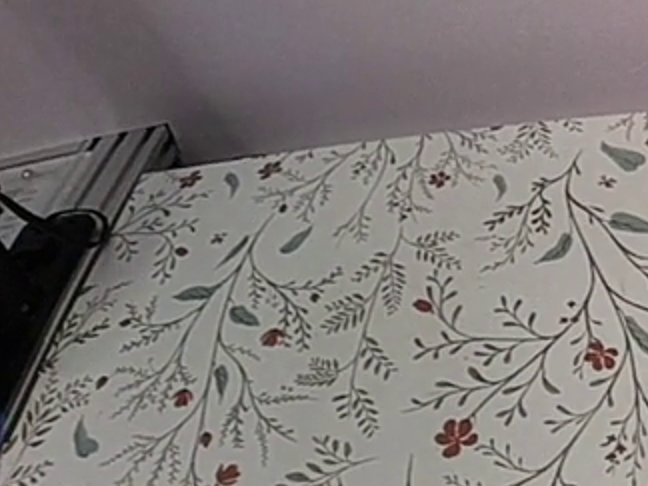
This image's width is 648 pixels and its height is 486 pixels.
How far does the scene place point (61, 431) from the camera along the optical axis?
1.126ft

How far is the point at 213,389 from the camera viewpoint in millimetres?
338

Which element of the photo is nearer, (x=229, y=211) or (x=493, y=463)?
(x=493, y=463)

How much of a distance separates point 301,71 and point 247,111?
63 millimetres

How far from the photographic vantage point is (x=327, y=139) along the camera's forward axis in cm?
55.3

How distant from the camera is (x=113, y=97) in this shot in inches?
22.23

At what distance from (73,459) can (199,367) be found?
0.084 metres

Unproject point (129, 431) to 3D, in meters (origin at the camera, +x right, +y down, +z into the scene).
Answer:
(-0.100, 0.096, 0.332)

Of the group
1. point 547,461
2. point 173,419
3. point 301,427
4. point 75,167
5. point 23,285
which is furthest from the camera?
point 75,167

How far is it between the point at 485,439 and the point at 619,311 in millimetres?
92

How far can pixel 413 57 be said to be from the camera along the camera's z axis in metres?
0.487

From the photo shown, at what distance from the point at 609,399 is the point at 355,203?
203 mm

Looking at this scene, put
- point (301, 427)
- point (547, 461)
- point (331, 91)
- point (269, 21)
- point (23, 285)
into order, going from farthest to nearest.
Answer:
point (331, 91) → point (269, 21) → point (23, 285) → point (301, 427) → point (547, 461)

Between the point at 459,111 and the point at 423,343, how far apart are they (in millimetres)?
245

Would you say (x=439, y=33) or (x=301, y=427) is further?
(x=439, y=33)

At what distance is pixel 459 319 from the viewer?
1.079 feet

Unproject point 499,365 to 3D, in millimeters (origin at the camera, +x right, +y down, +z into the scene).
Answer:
(80, 56, 302)

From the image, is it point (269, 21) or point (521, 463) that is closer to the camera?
point (521, 463)

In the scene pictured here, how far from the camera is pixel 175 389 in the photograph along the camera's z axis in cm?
34.6

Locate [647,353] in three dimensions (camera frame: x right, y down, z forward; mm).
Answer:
(145, 49, 281)

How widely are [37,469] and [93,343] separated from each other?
0.088 m

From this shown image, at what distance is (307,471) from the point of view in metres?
0.289

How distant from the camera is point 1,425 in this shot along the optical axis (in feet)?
1.159
